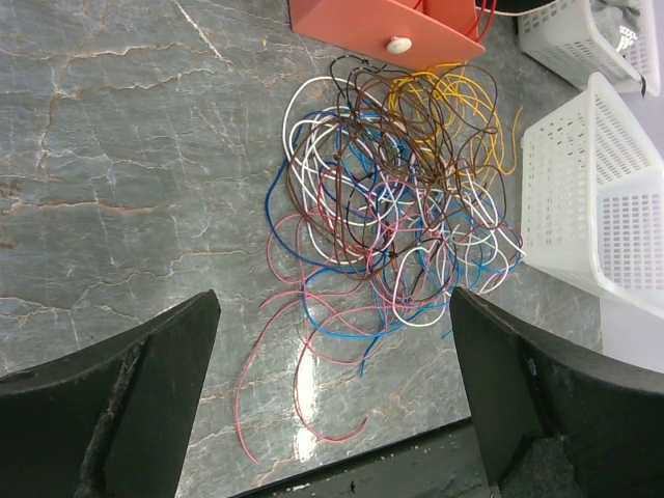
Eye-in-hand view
Sideways distance, fingertips to the white basket @ (593,166)? Use millimeters. Digits only. Use signs: + is right.

285

How far across, left or right, is the orange box @ (360,26) from the jaws? Use millimeters. Digits only. Count right as positive.

20

Still short of the white basket @ (593,166) after the jaws advance 650 millimetres straight ahead? Reply YES or NO.

NO

Teleop check — nudging the hand 100 millimetres forward, would it still be short of the orange box @ (360,26)? Reply YES or NO.

YES

